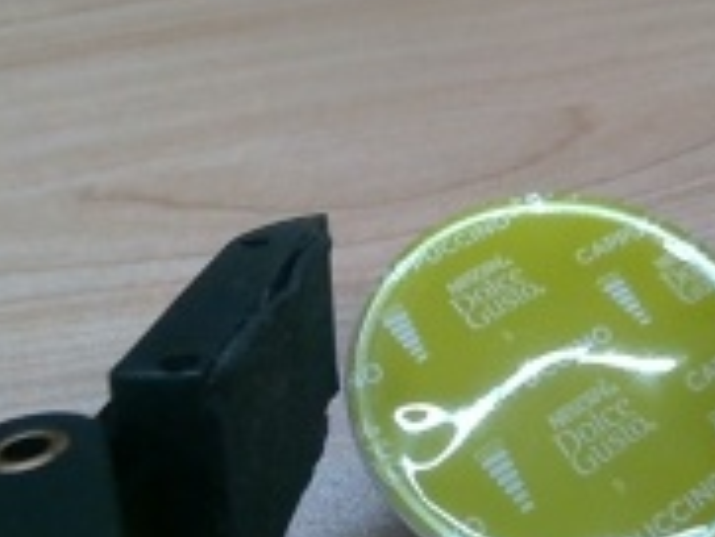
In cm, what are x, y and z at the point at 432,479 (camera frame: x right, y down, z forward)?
(0.8, 2.0, 8.4)

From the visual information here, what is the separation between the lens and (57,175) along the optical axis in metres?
0.17

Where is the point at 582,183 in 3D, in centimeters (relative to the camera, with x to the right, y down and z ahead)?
(4.4, -1.6, 16.2)

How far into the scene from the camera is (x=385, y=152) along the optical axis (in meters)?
0.17

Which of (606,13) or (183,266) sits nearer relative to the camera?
(183,266)

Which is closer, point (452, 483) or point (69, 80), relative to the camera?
point (452, 483)

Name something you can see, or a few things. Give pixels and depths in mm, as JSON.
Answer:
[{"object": "coffee capsule", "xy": [566, 396], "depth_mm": 86}]

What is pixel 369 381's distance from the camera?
0.295ft

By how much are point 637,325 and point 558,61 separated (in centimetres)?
10.8

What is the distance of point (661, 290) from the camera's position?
90 mm

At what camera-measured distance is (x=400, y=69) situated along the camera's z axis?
18.2 cm

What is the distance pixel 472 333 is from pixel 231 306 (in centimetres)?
2.6

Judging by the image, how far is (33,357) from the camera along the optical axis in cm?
14.8

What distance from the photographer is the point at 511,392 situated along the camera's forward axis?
0.286ft

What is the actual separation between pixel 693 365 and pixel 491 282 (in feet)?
0.08

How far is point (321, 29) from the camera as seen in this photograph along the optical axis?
0.624 ft

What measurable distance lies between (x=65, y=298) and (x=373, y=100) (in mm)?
69

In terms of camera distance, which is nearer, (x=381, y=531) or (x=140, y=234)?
(x=381, y=531)
